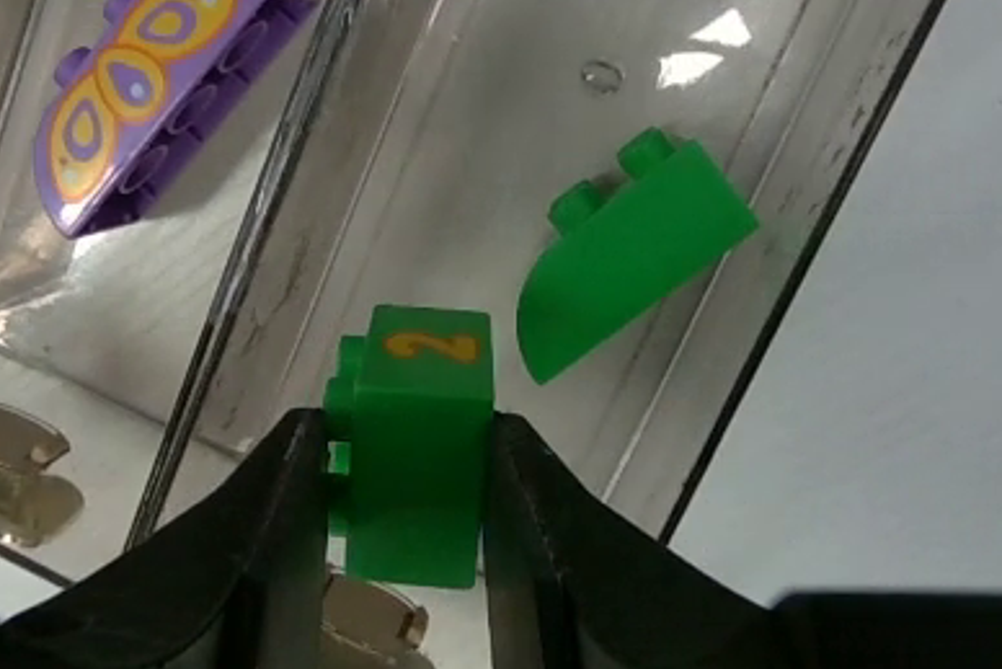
Keeping the camera still, which direction would the purple butterfly brick at <163, 91> have to move to be centred left-to-right in the image? Select left or right.
(A) right (B) left
(A) right
Measured from the camera's view, what's the offset of the purple butterfly brick at <163, 91> from the green curved brick at <633, 254> in left/right, up/down and forward/back?
(A) left 8.2 centimeters / down 3.0 centimeters / forward 1.2 centimeters (B) right 8.2 centimeters / down 3.0 centimeters / forward 1.2 centimeters (C) right 8.2 centimeters / up 3.0 centimeters / forward 1.2 centimeters (D) left 8.2 centimeters / up 3.0 centimeters / forward 1.2 centimeters
(D) left 8.2 centimeters / up 3.0 centimeters / forward 1.2 centimeters
